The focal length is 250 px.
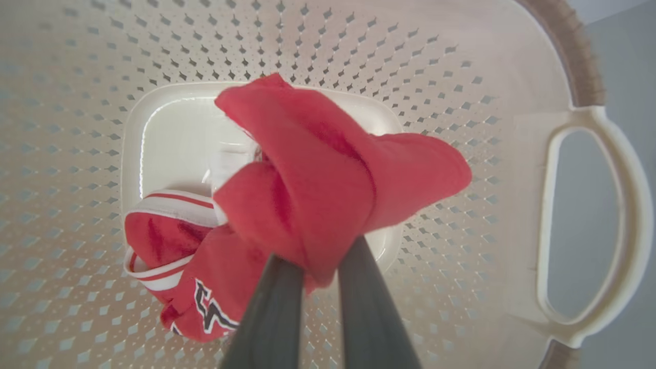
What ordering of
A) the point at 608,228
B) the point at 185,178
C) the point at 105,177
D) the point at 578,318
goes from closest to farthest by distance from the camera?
the point at 578,318, the point at 105,177, the point at 185,178, the point at 608,228

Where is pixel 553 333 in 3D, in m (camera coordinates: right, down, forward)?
(0.122, 0.084, 0.129)

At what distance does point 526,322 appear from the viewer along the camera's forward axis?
0.140m

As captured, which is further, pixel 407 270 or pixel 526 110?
pixel 407 270

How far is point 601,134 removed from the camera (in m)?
0.116

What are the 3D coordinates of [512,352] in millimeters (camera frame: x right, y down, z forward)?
(107, 101, 140)

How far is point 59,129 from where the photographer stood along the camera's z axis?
0.481 ft

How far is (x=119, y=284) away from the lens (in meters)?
0.188

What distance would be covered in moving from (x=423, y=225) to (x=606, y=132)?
144 mm

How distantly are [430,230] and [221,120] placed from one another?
0.706 ft

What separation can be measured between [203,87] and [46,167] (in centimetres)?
12.4

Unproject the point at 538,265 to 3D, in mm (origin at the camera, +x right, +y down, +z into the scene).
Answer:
(123, 51, 143)

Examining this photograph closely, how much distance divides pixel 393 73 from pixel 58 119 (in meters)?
0.220

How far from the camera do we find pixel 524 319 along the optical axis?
0.142 m

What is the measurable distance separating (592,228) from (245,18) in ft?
1.548

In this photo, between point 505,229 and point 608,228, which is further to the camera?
point 608,228

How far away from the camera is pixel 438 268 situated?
21.1cm

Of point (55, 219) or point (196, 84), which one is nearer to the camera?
point (55, 219)

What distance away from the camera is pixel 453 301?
0.617 ft

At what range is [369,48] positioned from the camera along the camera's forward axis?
0.171 metres

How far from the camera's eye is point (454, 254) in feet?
0.654

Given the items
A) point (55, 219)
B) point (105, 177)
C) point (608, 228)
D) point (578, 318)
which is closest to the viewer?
point (578, 318)

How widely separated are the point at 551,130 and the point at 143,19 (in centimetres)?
24.1
